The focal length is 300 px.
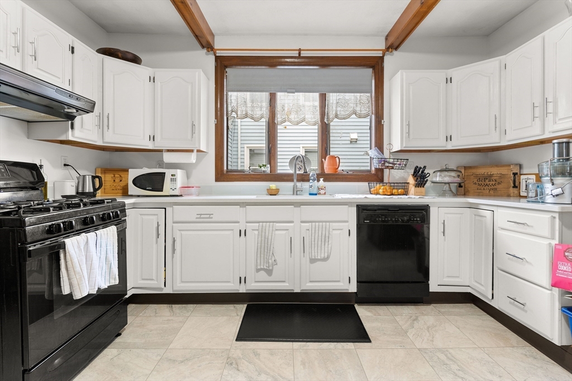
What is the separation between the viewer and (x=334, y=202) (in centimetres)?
247

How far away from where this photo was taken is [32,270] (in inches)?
52.4

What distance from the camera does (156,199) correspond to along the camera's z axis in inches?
97.3

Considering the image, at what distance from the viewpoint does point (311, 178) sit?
2977 millimetres

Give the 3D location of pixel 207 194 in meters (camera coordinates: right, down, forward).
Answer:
(-0.81, 0.04, 3.08)

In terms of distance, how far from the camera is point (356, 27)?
9.68 ft

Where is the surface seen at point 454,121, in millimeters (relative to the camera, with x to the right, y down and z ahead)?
(1567, -644, 2779)

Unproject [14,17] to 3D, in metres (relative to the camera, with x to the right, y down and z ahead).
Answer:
(-1.57, -1.00, 1.73)

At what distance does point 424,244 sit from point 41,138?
3043 mm

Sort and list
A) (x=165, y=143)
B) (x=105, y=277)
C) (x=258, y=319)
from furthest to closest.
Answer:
1. (x=165, y=143)
2. (x=258, y=319)
3. (x=105, y=277)

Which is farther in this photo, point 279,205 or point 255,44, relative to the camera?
point 255,44

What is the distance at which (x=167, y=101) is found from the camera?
9.05 ft

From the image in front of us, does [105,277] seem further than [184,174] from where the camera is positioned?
No

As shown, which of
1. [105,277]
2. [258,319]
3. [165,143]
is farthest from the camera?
[165,143]

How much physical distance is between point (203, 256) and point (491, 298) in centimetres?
223

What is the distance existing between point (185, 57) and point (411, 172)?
8.67 feet

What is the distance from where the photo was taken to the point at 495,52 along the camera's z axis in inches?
120

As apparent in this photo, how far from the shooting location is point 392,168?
300cm

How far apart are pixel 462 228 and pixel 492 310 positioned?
656mm

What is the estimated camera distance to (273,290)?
8.20 ft

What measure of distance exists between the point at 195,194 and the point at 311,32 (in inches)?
79.2

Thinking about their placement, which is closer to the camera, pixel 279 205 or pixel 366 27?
pixel 279 205

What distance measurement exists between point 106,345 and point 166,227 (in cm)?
89
